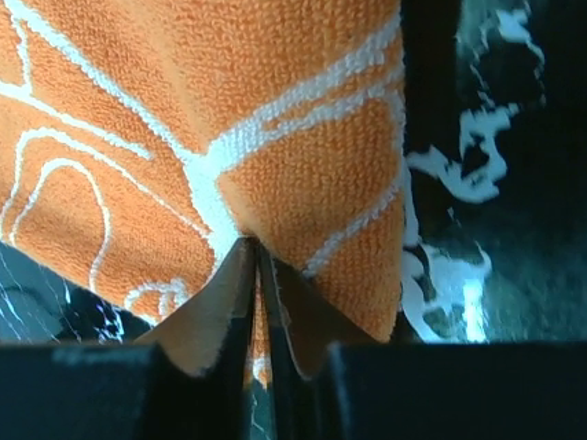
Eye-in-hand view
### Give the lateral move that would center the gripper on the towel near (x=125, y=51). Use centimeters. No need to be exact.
My estimate is 3 cm left.

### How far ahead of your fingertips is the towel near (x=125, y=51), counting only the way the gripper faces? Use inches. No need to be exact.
1 in from the fingertips.

